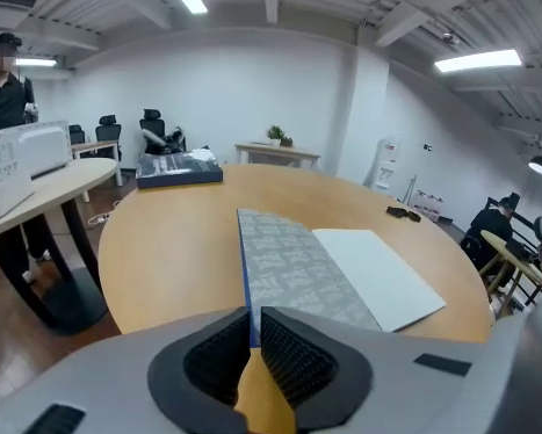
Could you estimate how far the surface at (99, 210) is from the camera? approximately 158 cm
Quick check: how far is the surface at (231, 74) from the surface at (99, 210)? approximately 275 cm
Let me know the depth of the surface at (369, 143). approximately 257 cm
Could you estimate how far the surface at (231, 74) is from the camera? approximately 233 cm
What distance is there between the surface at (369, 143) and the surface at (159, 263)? approximately 321 cm
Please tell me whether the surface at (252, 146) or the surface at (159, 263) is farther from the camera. the surface at (252, 146)
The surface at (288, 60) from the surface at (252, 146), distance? approximately 173 cm
